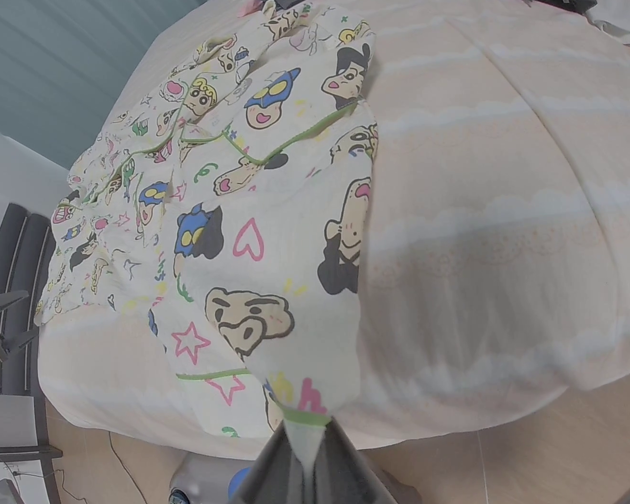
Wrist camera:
| pixel (354, 297) to pixel (155, 377) straight line (cm) | 15.7 |
| distance from camera to pixel (400, 177) (cm) | 14.1 |
| point-to-point distance pixel (240, 78)–pixel (110, 444) (cm) | 129.7 |
| nearer to lens (pixel (371, 131) / pixel (354, 297)) | pixel (354, 297) |
| pixel (443, 333) z distance from camera (cm) | 10.7 |
| camera range to pixel (155, 377) (cm) | 14.6 |
| direct distance pixel (443, 333)–pixel (371, 131) (cm) | 12.7 |
| pixel (240, 78) camera depth (cm) | 23.9 |
